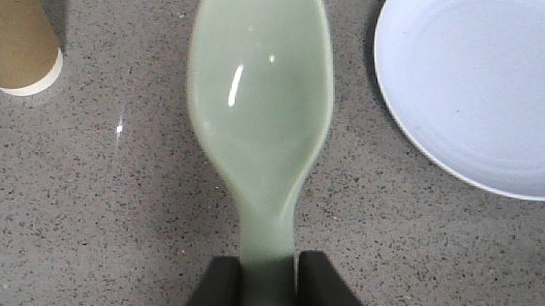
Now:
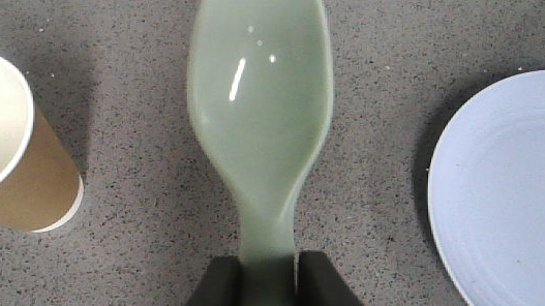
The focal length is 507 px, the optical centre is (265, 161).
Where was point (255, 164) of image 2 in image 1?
moved
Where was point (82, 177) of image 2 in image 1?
[61, 49]
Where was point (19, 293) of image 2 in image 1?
[6, 146]
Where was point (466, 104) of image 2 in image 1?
out of view
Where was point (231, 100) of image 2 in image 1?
moved
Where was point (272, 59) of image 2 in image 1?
moved
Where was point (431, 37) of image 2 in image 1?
out of view
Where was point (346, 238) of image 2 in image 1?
hidden
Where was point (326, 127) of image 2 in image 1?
moved
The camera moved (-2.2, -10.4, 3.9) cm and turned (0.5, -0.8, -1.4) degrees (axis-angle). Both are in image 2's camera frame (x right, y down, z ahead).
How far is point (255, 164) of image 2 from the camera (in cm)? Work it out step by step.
In image 1: it moved, so can't triangulate
Depth by eye ≈ 12.1 cm
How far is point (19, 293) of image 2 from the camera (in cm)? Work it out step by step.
In image 1: (6, 146)
Lens distortion: small
With the camera's turn undone = (6, 146) rotated by (-0.5, 0.8, 1.4) degrees = (15, 144)
Shift in y = 144 - 293 = -149 px
Pixels from centre = 144 - 161 = -17 px
Depth = (focal length · move down - pixels from centre · move ahead) / shift = (507 · (-10.4) - (-17) · 3.9) / (-149) = (-5272.8 - (-66.3)) / (-149) = -5206.5 / (-149) = 34.9 cm
